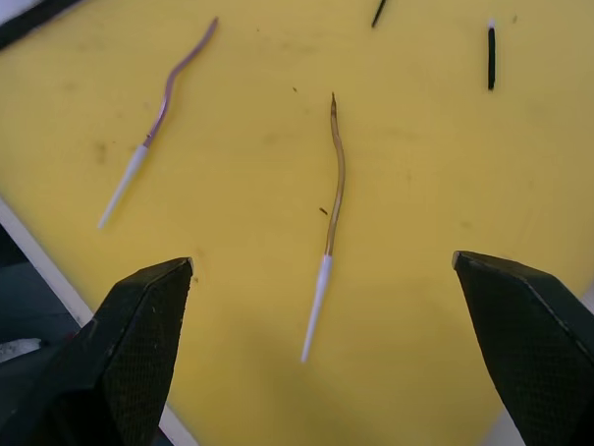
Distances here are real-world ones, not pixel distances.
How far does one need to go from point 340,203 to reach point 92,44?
162mm

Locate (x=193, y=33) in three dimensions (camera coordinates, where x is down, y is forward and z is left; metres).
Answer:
(-0.106, 0.213, 0.058)

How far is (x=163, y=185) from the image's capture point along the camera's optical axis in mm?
178

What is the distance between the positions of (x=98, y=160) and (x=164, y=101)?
0.144ft

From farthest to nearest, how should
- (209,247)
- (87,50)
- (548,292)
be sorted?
(87,50) → (209,247) → (548,292)

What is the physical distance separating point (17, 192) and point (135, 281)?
140mm

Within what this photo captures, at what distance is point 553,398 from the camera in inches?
2.58

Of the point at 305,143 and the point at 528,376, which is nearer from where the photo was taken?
the point at 528,376

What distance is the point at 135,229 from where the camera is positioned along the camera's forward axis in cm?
17.0

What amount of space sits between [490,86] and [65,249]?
22.8 centimetres

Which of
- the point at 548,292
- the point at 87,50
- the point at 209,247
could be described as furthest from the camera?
the point at 87,50

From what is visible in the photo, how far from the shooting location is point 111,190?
0.578 ft

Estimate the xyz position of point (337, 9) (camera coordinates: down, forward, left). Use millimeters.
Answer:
(-126, 226, -24)

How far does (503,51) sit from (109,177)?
22.4 centimetres

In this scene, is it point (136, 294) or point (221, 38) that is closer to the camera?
point (136, 294)

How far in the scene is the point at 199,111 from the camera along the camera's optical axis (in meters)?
0.194

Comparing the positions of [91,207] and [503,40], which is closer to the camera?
[91,207]

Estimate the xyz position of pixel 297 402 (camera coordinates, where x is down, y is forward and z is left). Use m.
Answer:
(0.068, 0.145, 0.000)

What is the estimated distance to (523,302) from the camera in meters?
0.073

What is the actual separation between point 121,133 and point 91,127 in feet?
0.051

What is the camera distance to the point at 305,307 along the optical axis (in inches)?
6.25

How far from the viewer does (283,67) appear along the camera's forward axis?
0.207 metres

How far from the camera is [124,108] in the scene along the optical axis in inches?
7.59
